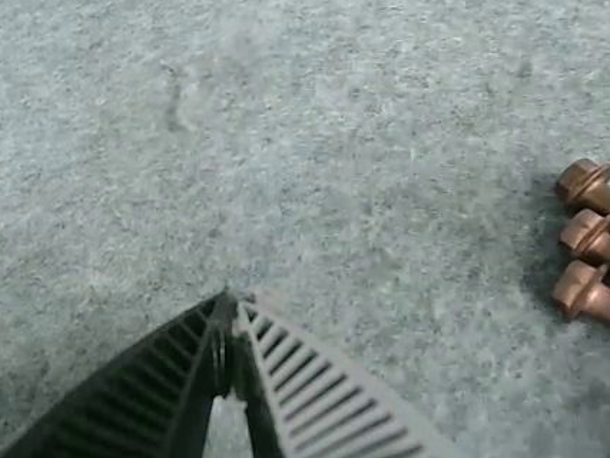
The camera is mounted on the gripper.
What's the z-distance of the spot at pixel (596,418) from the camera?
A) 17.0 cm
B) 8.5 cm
A) 17.0 cm

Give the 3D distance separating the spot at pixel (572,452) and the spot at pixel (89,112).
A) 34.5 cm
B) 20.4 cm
B) 20.4 cm

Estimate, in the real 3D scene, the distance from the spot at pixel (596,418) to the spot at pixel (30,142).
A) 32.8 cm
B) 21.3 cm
B) 21.3 cm

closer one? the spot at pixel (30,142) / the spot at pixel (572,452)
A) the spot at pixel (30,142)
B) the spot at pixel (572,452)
B) the spot at pixel (572,452)

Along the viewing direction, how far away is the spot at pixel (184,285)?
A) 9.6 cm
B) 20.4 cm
B) 20.4 cm

